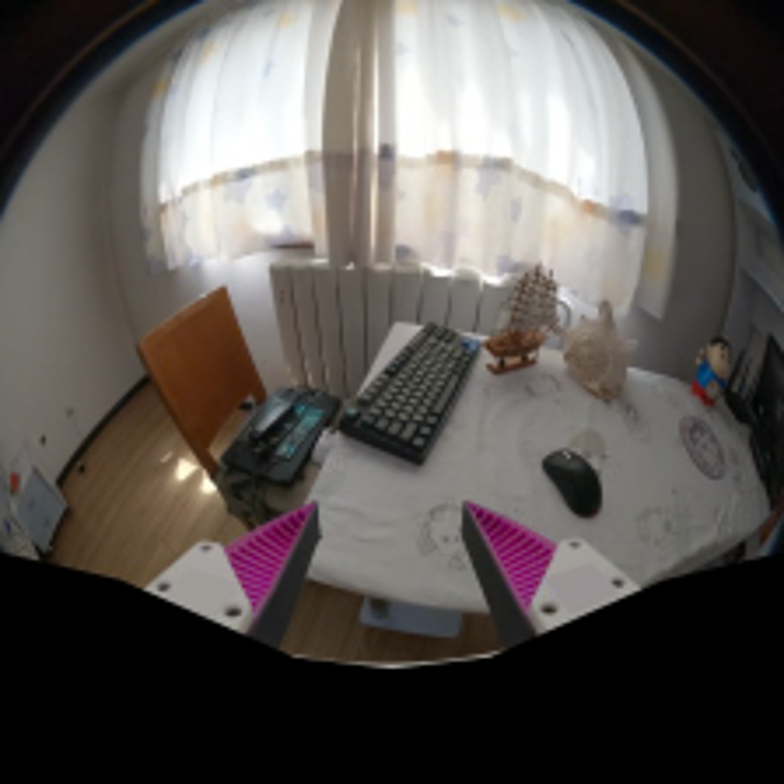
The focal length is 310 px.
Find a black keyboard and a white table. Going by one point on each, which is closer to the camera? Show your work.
Black keyboard: pixel (411, 390), depth ≈ 49.9 cm
White table: pixel (421, 509), depth ≈ 36.8 cm
Depths: 36.8 < 49.9
Closer to the camera: white table
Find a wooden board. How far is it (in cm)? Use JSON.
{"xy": [201, 365], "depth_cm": 68.8}
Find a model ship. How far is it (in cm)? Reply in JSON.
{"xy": [526, 323], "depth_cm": 55.5}
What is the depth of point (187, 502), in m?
1.09
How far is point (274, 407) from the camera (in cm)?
90.8
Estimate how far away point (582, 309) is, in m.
0.84
